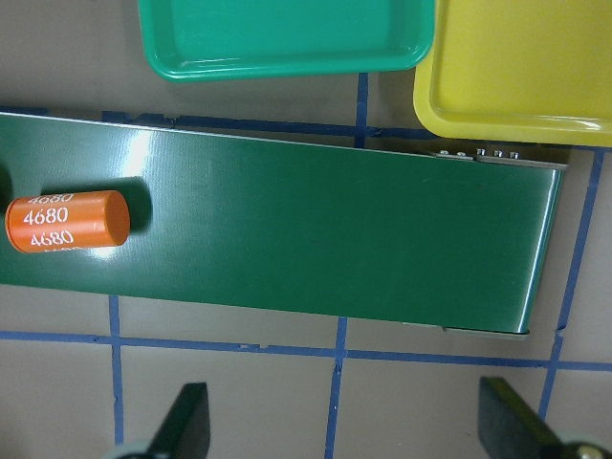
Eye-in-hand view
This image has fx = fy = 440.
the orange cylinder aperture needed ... 1.8 inches
